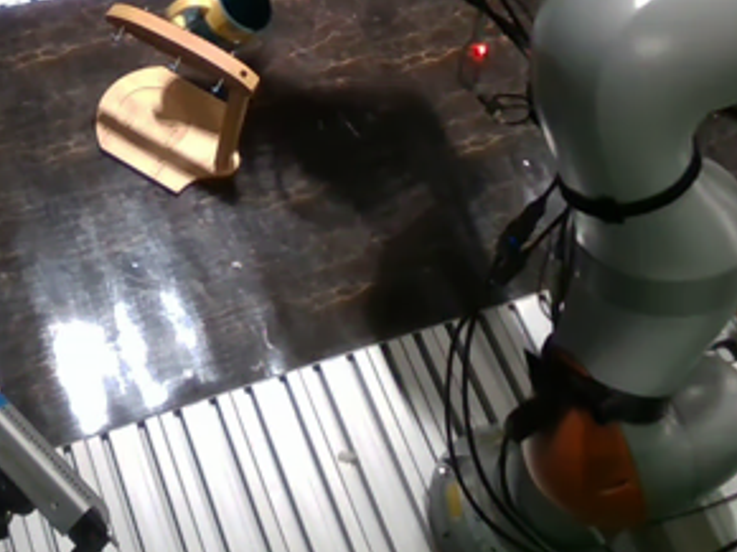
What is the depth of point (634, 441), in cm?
92.5
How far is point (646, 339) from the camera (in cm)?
89.9
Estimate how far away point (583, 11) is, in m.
0.79
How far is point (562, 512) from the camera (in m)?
0.96
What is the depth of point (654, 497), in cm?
94.4
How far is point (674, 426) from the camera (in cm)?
93.5
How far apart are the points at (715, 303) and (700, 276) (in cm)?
3.3
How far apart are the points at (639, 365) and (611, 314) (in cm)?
4.5
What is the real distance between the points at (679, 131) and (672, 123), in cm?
1.3
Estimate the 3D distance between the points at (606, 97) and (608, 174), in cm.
6.8
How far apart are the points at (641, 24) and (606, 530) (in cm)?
44.1
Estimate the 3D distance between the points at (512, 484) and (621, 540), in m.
0.10
